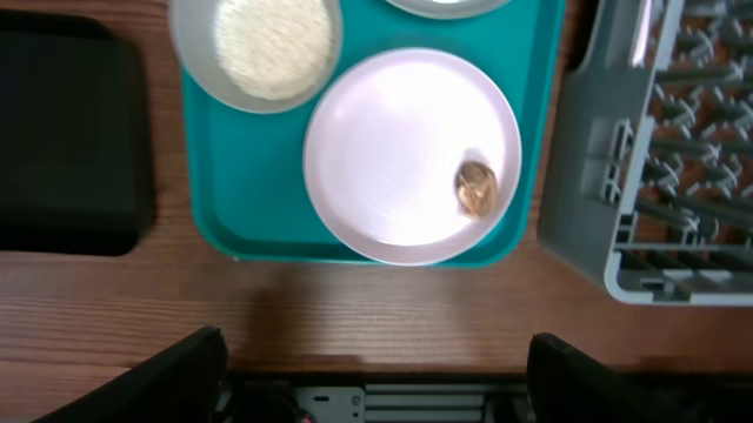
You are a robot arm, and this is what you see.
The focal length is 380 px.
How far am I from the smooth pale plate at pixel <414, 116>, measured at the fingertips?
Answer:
26.6 cm
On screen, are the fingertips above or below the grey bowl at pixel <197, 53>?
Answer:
below
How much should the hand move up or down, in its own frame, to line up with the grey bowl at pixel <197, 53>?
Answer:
5.4 cm up
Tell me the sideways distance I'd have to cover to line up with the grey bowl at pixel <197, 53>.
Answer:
13.7 cm to the left
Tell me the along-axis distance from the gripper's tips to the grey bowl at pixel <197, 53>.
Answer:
24.1 cm
